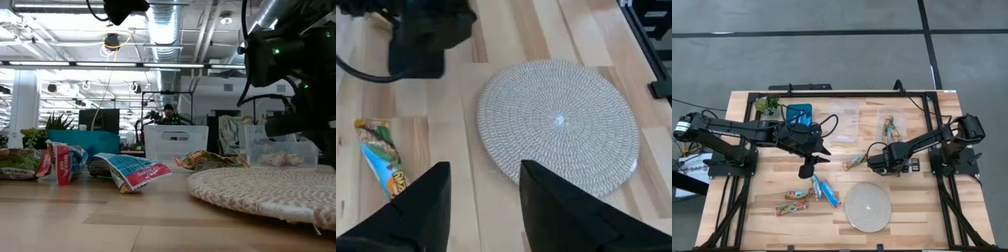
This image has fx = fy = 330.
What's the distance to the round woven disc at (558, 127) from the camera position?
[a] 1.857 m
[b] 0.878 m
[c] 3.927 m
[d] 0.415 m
d
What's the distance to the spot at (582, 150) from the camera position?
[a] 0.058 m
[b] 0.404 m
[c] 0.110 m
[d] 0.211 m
b
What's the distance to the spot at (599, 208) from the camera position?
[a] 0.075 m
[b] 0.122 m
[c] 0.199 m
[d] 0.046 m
a
